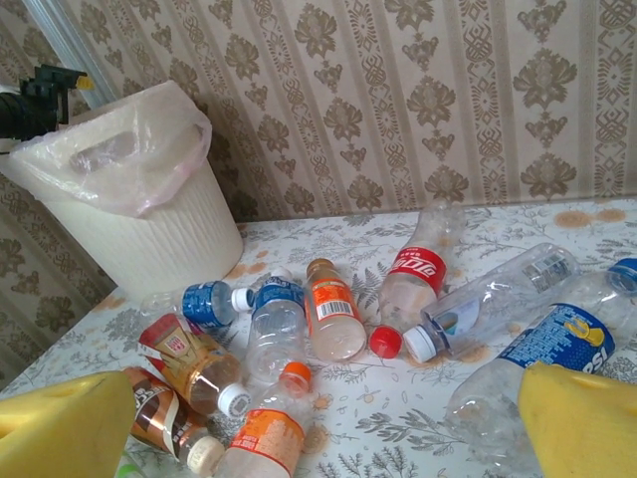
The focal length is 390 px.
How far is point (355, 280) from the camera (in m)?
0.534
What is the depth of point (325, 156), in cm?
68.0
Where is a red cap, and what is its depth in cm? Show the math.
Position in the image: (385, 341)
Edges: (369, 342), (401, 342)
Size in the image = 401 − 369 = 32 px
True size ≈ 3.1 cm
Depth = focal length × true size ÷ size in the image = 390 × 3.1 ÷ 32 = 37.8 cm
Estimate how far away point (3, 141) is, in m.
0.527
